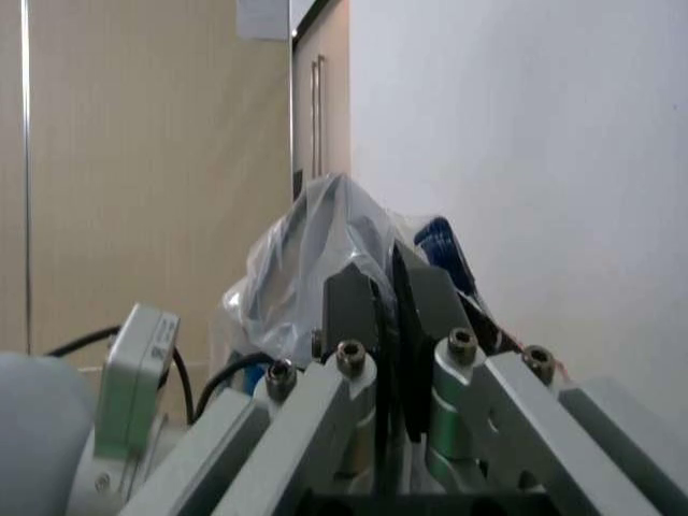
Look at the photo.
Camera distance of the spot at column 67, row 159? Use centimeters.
177.0 cm or so.
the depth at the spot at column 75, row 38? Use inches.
It's roughly 69.5 in from the lens.
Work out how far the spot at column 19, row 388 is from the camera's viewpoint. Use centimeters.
Its depth is about 19.4 cm.
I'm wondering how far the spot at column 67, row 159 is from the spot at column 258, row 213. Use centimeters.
The distance is about 97.9 cm.
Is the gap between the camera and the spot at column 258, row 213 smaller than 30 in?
No.
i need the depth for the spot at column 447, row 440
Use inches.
3.6 in.
